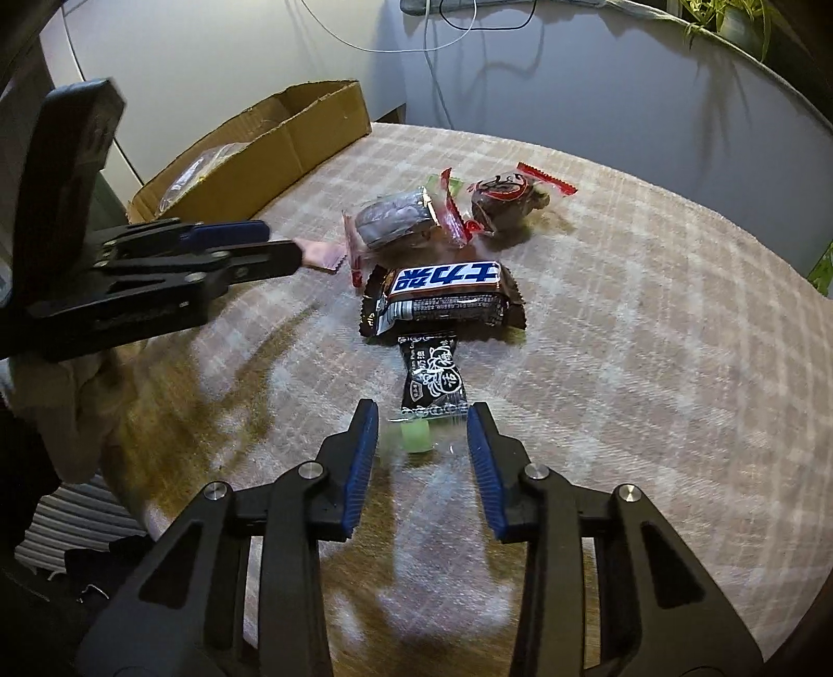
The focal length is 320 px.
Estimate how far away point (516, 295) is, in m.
0.15
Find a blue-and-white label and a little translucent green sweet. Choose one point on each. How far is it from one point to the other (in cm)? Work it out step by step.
Blue-and-white label: at (447, 276), depth ≈ 15.2 cm
Little translucent green sweet: at (417, 436), depth ≈ 12.3 cm
Gap across the image ≈ 6.9 cm
Depth gap = 15.2 − 12.3 = 2.9 cm
Distance = √(gap across the image² + depth gap²) = √(6.9² + 2.9²) = 7.5 cm
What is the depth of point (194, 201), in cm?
18.8
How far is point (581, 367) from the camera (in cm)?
13.8
